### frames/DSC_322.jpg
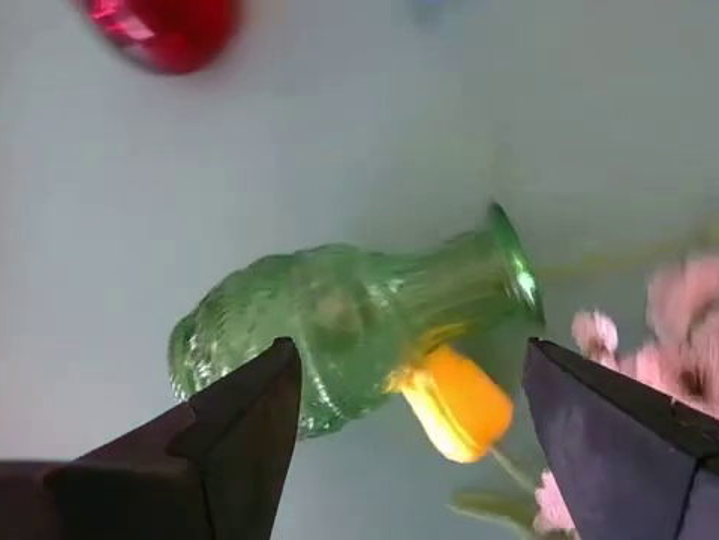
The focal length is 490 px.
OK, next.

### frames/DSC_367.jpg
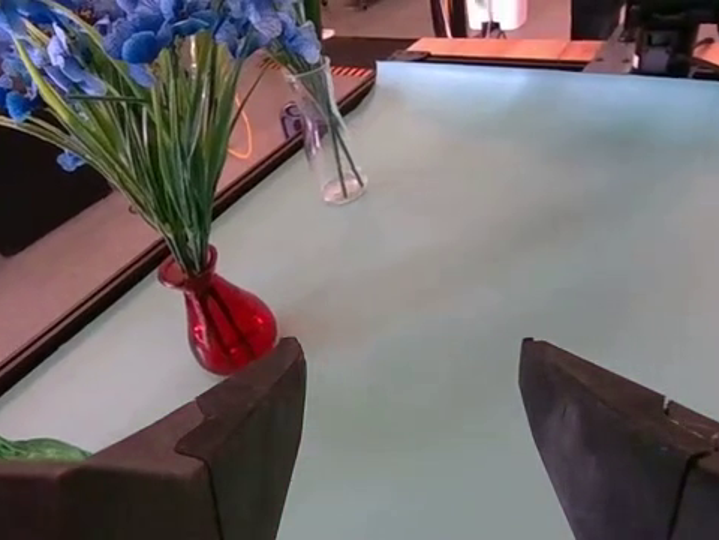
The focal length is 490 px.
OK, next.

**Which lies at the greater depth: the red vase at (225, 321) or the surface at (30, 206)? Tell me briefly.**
The surface at (30, 206) is farther.

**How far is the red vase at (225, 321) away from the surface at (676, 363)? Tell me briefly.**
Best guess: 30.9 cm.

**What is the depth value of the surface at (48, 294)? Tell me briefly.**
207.7 cm or so.

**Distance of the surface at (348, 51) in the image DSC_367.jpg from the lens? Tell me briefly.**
Its depth is about 334.8 cm.

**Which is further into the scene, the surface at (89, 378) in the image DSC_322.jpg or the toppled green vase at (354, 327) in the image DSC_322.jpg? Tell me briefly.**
the surface at (89, 378) in the image DSC_322.jpg

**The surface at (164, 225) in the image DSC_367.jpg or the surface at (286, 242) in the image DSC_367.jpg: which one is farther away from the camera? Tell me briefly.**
The surface at (286, 242) in the image DSC_367.jpg is deeper.

